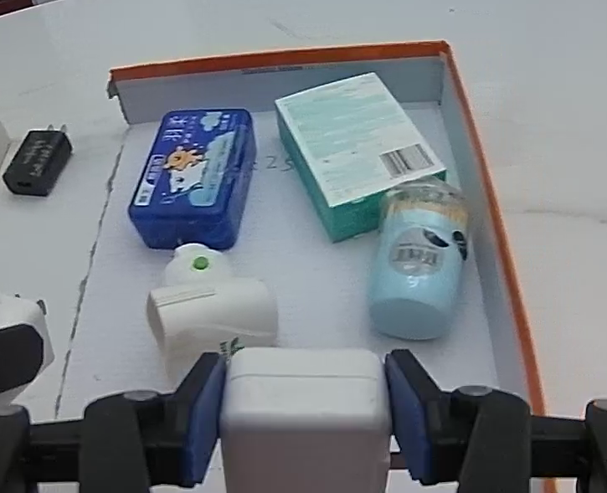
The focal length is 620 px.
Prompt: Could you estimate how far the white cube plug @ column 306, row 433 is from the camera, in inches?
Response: 4.7 inches.

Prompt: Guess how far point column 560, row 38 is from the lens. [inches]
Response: 18.1 inches.

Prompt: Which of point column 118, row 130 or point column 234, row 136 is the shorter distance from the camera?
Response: Point column 234, row 136.

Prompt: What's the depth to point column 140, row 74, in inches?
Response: 15.9 inches.

